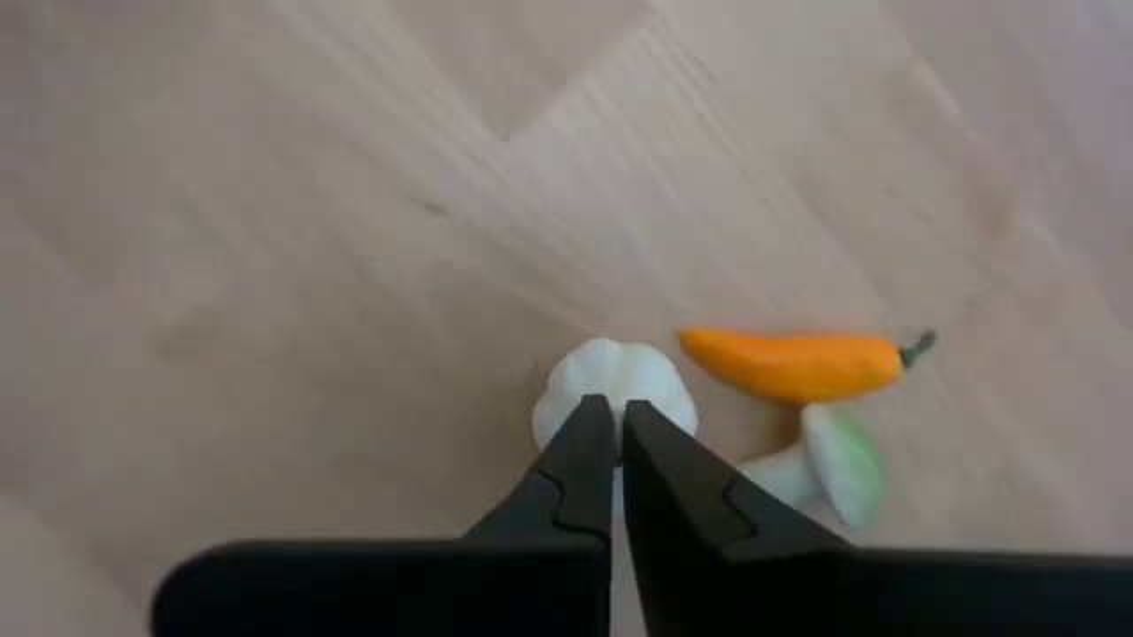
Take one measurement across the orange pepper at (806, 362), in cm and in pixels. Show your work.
Actual size ~ 1.6 cm
Opposite edges: (806, 402), (807, 335)
Apparent size = sqrt((807 - 806)**2 + (402 - 335)**2) = 67 px
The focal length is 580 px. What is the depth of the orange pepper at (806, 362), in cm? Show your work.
Distance from the camera = focal length * actual size / apparent size = 580 * 1.6 / 67 = 13.9 cm
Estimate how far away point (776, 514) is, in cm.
6.4
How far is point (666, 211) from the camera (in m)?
0.14
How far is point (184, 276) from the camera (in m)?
0.13
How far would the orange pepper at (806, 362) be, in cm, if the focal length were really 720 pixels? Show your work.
Distance from the camera = focal length * actual size / apparent size = 720 * 1.6 / 67 = 17.2 cm
